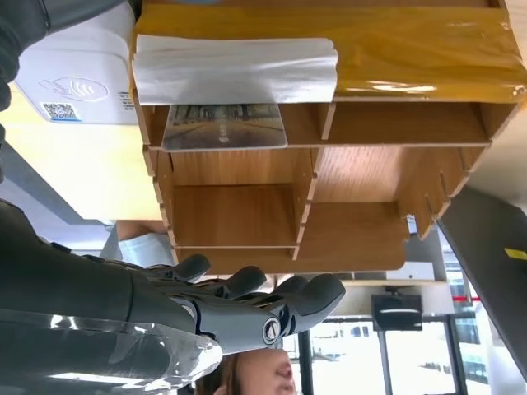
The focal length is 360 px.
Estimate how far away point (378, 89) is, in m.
0.174
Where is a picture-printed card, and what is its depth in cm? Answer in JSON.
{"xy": [223, 125], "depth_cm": 16.2}
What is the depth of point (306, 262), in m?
0.289
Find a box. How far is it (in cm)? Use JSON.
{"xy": [350, 165], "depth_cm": 27.8}
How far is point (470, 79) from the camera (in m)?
0.175
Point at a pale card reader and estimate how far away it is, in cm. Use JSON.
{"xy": [76, 81], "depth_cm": 21.7}
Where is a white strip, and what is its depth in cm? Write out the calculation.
Location: (236, 69)
Endpoints: (133, 70), (336, 70)
Size in pixels = 336 − 133 = 203 px
True size ≈ 9.3 cm
Distance = focal length × true size ÷ size in pixels = 360 × 9.3 ÷ 203 = 16.5 cm
